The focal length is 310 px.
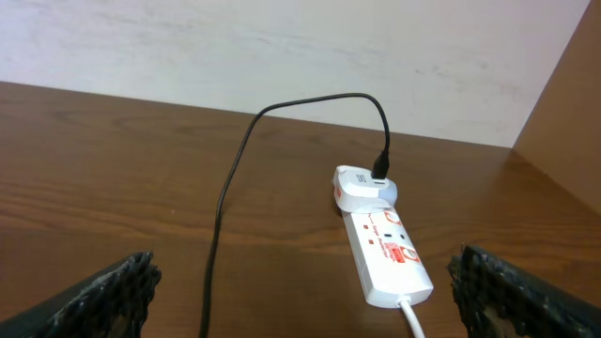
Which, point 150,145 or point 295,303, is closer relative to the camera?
point 295,303

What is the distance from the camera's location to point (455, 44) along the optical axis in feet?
1.839

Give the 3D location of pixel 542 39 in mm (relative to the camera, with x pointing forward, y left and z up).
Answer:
(561, -455, 237)

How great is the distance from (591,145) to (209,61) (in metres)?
0.677

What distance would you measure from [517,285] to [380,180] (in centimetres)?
29.9

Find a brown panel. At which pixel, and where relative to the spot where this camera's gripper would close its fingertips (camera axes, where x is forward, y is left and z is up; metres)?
(563, 103), offset (0.469, -0.498, 0.154)

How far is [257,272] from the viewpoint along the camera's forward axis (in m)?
0.296

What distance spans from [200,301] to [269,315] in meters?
0.060

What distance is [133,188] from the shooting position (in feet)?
1.227

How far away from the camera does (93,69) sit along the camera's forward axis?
0.554 metres

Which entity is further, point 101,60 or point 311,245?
point 101,60

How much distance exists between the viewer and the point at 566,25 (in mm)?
551

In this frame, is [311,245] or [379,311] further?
[311,245]

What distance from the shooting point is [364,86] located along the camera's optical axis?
595 millimetres

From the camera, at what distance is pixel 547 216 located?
46.1 cm

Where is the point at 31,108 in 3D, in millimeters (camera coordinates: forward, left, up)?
(505, 446, 99)

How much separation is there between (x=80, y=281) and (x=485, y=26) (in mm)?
697

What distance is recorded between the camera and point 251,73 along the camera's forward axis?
1.872ft
